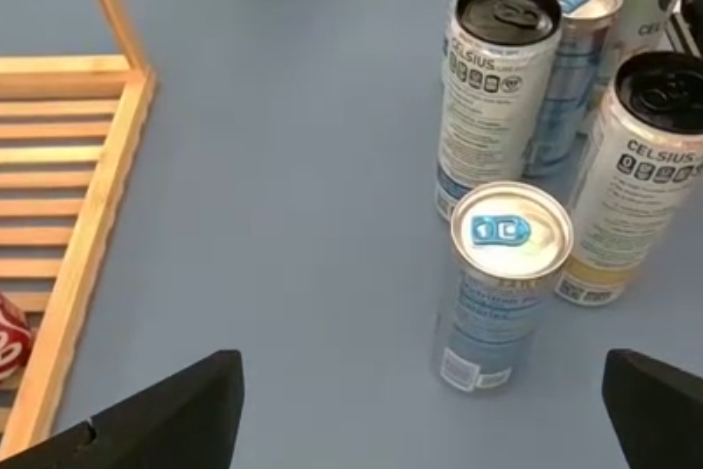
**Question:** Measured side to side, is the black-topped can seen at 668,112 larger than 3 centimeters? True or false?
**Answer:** True

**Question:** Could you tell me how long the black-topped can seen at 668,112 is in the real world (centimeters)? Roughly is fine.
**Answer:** About 15 centimeters

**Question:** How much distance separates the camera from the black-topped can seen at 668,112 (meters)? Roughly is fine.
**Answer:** About 0.25 meters

